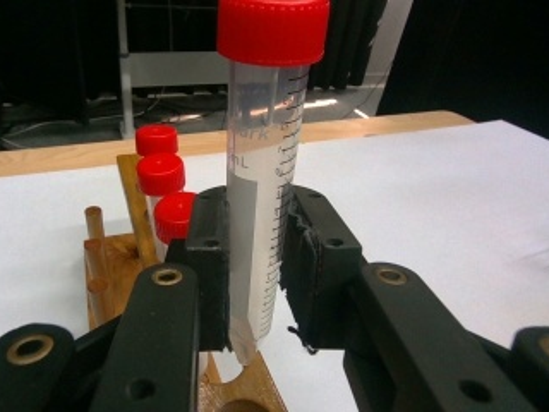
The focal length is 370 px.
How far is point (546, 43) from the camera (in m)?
0.986
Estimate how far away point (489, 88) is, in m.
1.174
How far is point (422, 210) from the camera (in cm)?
38.9
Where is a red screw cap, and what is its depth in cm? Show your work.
Pixel: (162, 174)
Endpoints: (138, 174), (184, 174)
Apparent size = 184 − 138 = 46 px
Actual size ≈ 2.0 cm
Depth = focal length × actual size / apparent size = 370 × 2.0 / 46 = 16.1 cm
